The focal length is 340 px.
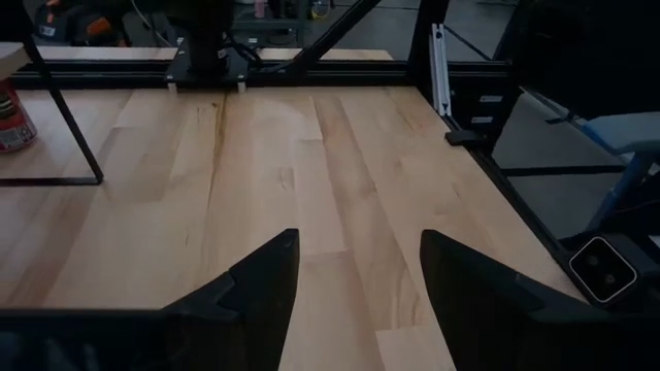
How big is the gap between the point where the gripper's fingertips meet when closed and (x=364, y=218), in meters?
0.238

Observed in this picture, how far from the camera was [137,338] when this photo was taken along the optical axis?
3.5 cm

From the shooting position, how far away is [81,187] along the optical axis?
0.352m

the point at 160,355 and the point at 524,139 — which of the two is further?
the point at 524,139

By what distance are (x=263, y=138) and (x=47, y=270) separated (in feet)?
0.854

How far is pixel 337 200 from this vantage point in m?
0.365

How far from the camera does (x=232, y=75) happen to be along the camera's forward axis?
0.534m

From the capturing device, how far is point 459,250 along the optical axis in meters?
0.087

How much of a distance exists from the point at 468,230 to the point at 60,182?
0.434m

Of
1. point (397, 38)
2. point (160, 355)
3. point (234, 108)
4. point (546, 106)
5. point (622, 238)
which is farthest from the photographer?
point (397, 38)

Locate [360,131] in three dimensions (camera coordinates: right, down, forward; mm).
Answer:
(40, -81, 475)

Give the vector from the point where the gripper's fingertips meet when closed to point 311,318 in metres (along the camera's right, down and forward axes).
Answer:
(-0.026, 0.083, 0.151)

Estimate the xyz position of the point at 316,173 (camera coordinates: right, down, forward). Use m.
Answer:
(-0.019, -0.018, 0.396)

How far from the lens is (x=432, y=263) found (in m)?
0.096

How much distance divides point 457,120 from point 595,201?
1.642m

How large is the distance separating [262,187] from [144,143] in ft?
0.567

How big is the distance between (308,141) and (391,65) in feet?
0.914

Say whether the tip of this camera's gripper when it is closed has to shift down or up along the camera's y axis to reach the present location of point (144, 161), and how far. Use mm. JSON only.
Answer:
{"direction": "up", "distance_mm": 52}

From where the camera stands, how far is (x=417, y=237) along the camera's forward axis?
332mm

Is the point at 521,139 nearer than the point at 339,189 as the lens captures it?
No

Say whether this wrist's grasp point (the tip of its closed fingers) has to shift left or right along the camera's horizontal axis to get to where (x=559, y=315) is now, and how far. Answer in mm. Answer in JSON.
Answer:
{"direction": "right", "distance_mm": 29}

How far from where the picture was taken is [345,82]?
58.3 centimetres

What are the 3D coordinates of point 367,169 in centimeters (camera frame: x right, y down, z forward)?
(4.3, -2.4, 41.1)

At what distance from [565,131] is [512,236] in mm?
2532

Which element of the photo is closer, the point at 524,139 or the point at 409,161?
the point at 409,161

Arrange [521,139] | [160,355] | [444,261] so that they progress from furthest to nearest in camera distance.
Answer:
[521,139]
[444,261]
[160,355]

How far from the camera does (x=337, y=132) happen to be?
46.8 centimetres
